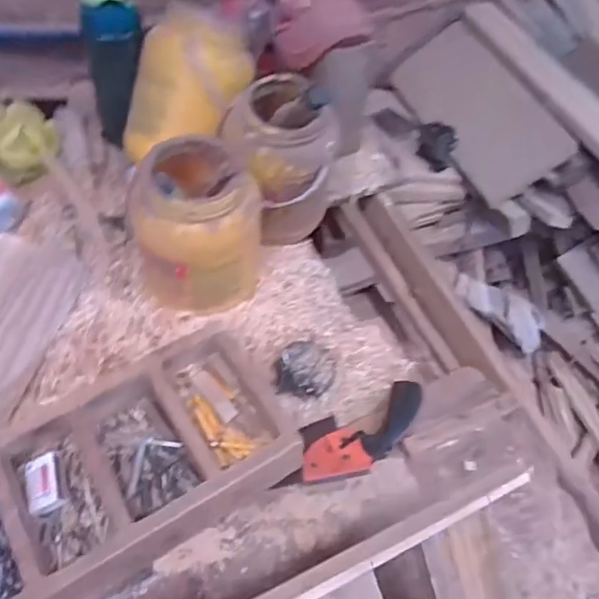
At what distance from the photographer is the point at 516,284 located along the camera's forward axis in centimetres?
159.0

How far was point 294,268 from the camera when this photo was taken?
2.993 feet

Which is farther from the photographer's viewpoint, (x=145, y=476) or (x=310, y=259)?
(x=310, y=259)

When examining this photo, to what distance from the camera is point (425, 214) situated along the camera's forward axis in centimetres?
126.1

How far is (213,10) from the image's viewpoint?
1.02m

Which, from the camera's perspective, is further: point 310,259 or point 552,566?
point 310,259

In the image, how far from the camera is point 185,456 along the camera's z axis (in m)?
0.69

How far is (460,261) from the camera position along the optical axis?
4.577 feet

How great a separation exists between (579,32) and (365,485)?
43.09 inches

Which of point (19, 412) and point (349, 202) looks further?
point (349, 202)

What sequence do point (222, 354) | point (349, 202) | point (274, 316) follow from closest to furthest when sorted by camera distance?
point (222, 354) → point (274, 316) → point (349, 202)

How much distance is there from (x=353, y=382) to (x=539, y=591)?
0.32m

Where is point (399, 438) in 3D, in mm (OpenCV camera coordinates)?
(118, 165, 728)

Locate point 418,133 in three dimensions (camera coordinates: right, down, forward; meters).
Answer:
(0.246, -0.344, 1.274)

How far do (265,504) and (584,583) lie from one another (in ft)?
1.18

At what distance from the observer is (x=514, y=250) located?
156.6cm

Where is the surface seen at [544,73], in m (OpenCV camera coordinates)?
(0.494, -0.456, 1.243)

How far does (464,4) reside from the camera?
1.37m

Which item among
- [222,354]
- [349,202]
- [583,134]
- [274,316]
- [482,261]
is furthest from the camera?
[482,261]

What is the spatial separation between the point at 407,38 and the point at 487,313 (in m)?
0.64

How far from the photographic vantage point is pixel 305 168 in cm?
80.5

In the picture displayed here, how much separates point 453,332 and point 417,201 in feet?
1.33

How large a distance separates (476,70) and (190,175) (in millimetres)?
811
